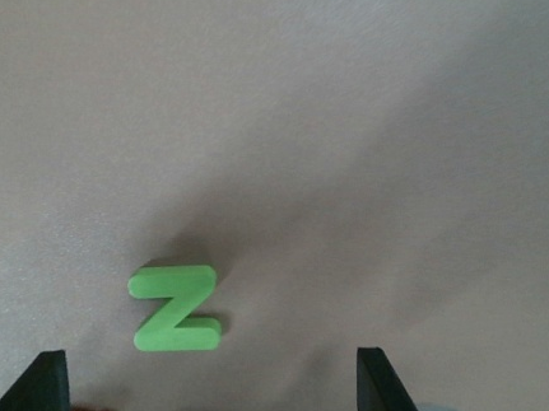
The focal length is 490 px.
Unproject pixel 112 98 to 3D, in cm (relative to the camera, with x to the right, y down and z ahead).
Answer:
(-5.8, -3.8, 17.2)

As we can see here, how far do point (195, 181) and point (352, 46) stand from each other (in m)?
0.072

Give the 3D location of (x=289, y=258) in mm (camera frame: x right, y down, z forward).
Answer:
(5, 19, 181)

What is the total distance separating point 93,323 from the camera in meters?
0.188

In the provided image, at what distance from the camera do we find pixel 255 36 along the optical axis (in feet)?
0.548

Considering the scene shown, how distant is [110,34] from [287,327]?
0.124 meters

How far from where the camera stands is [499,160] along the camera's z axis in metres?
0.173

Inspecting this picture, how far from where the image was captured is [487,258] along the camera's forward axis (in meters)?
0.180

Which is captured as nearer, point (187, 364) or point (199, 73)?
point (199, 73)

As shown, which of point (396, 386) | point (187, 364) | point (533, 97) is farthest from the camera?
point (187, 364)

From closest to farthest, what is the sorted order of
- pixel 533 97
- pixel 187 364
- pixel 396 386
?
pixel 396 386 < pixel 533 97 < pixel 187 364

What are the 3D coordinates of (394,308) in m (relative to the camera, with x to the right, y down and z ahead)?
(0.043, 0.037, 0.184)

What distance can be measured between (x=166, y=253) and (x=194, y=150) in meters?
0.040

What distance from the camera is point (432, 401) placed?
190mm

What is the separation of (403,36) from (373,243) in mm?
72

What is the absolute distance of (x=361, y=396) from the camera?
0.486 feet

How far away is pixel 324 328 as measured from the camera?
18.6 cm

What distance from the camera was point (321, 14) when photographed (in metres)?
0.165

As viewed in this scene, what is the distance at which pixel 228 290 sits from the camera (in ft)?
0.604

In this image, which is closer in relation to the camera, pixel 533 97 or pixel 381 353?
pixel 381 353

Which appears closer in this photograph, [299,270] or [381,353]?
[381,353]

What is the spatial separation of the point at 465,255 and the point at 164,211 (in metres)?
0.109

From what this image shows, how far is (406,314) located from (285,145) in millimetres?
76
